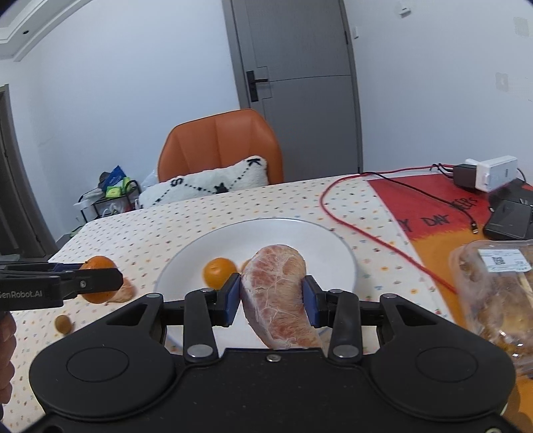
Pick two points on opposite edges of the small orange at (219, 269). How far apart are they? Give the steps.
True span ≈ 3.6 cm
Opposite edges: (206, 284), (229, 259)
Span in the image = √((229 − 206)² + (284 − 259)²) = 34 px
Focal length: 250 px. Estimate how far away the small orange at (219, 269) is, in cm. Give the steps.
Depth = focal length × true span ÷ span in the image = 250 × 3.6 ÷ 34 = 26.5 cm
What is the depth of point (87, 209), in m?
1.834
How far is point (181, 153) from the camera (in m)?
0.893
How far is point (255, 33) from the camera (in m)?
1.402
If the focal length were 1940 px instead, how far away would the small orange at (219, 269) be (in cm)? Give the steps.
Depth = focal length × true span ÷ span in the image = 1940 × 3.6 ÷ 34 = 205.4 cm
